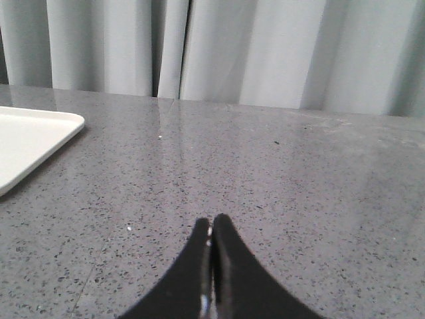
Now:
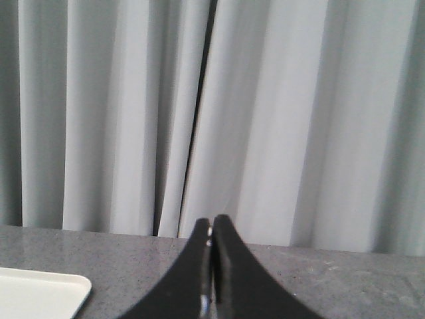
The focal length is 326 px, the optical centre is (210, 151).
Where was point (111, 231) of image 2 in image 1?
[106, 93]
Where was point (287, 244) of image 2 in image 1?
[297, 107]
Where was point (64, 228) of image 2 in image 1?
[54, 87]
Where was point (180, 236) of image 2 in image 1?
[182, 98]
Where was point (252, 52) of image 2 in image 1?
out of view
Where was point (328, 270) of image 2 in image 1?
[341, 124]
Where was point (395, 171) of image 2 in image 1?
out of view
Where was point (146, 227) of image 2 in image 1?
[144, 87]
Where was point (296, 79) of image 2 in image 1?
out of view
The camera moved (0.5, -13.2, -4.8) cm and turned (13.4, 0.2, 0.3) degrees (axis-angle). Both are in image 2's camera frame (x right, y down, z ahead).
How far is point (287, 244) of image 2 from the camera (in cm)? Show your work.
Match in image 1: (297, 107)
Lens distortion: small
Corrected for the turn = (297, 107) rotated by (-13.4, -0.2, -0.3) degrees = (295, 183)
Disparity in y = 183 − 244 = -61 px
Pixels from centre = 183 − 151 = 32 px
Depth = (focal length × move down − pixels from centre × move ahead) ÷ disparity = (326 × (-13.2) − 32 × (-4.8)) ÷ (-61) = (-4303.2 − (-153.6)) ÷ (-61) = -4149.6 ÷ (-61) = 68.0 cm
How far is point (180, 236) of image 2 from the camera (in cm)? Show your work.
Match in image 1: (182, 98)
Lens distortion: small
Corrected for the turn = (182, 98) rotated by (-13.4, -0.2, -0.3) degrees = (181, 175)
Disparity in y = 175 − 236 = -61 px
Pixels from centre = 175 − 151 = 24 px
Depth = (focal length × move down − pixels from centre × move ahead) ÷ disparity = (326 × (-13.2) − 24 × (-4.8)) ÷ (-61) = (-4303.2 − (-115.2)) ÷ (-61) = -4188 ÷ (-61) = 68.7 cm
